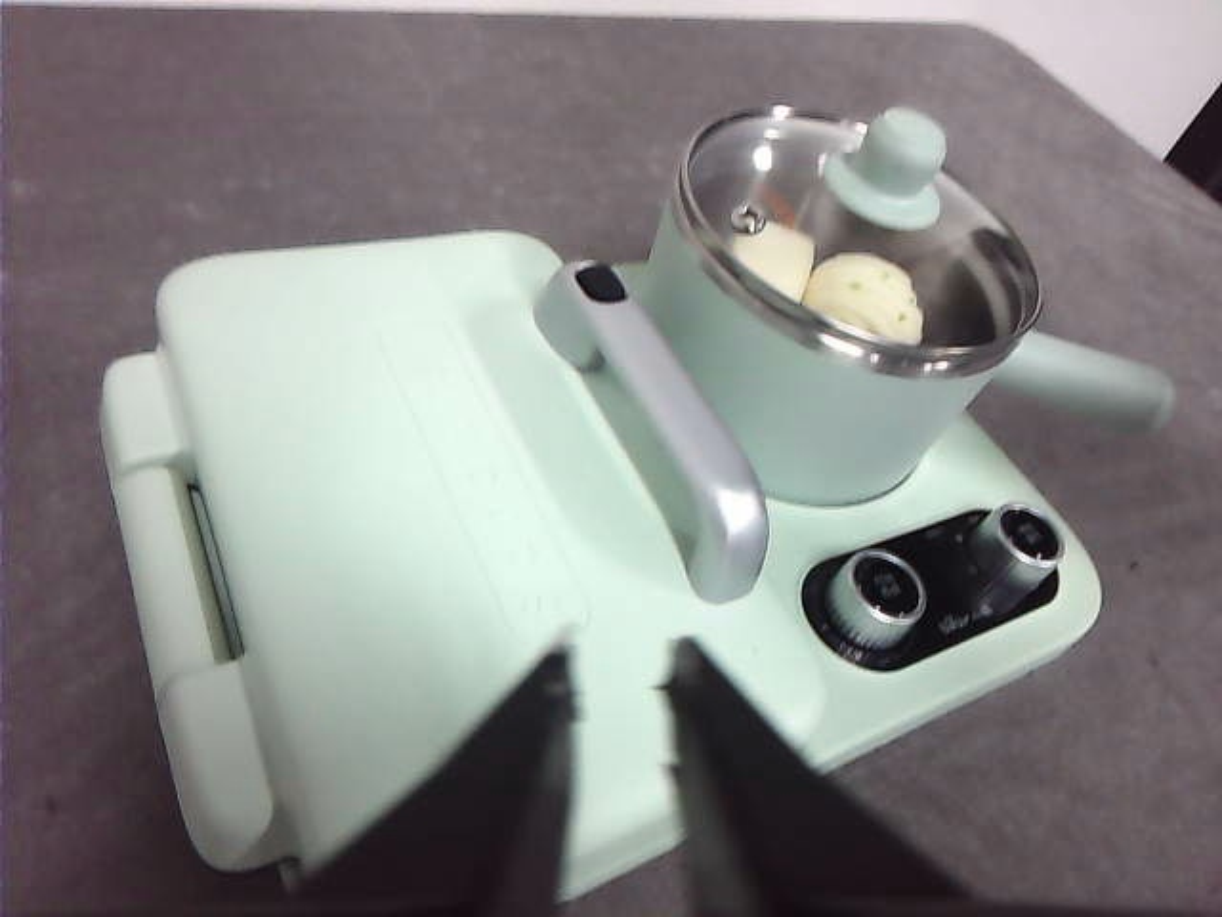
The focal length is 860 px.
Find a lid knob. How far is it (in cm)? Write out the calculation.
Location: (881, 180)
Edges: (855, 213), (944, 135)
Size in pixels = √((944 - 855)² + (213 - 135)²) = 118 px
Physical size ≈ 4.4 cm
Depth = focal length · physical size / size in pixels = 860 · 4.4 / 118 = 32.1 cm
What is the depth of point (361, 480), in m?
0.286
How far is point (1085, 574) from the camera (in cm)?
38.8
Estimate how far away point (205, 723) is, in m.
0.236
